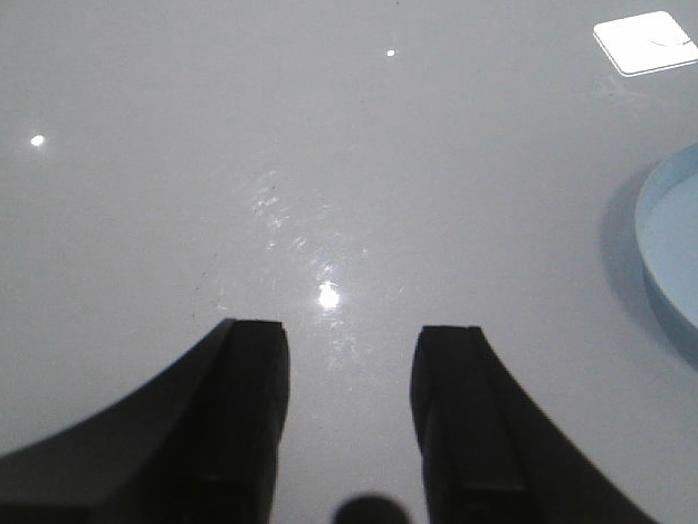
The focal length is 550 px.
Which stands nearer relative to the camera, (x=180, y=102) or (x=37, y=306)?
(x=37, y=306)

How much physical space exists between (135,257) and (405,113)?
242 mm

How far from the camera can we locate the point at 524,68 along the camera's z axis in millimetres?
460

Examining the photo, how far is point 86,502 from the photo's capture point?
59mm

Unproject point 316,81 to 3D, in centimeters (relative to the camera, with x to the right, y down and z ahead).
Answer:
(-2.9, -16.4, 49.0)

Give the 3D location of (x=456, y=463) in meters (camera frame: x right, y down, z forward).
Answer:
(0.015, 0.028, 0.078)

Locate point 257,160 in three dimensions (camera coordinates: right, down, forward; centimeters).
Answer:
(-7.5, -8.3, 44.6)

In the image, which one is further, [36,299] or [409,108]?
[409,108]

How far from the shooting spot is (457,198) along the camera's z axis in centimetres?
39.5

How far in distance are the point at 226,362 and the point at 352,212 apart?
307 mm

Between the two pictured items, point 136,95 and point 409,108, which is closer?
point 409,108

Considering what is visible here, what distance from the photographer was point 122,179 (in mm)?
455

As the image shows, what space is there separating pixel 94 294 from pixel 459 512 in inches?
14.73

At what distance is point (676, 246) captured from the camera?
0.350m

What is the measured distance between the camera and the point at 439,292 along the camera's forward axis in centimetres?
35.6

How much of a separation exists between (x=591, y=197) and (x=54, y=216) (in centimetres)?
40.9

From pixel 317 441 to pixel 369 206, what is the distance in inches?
6.70

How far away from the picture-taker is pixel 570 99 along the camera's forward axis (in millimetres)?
433

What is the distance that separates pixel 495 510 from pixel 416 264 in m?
0.299

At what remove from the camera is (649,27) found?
466 millimetres

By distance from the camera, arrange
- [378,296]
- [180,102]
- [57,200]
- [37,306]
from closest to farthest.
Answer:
[378,296] < [37,306] < [57,200] < [180,102]

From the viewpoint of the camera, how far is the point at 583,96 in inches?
17.03

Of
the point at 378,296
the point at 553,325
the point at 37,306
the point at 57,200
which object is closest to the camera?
the point at 553,325
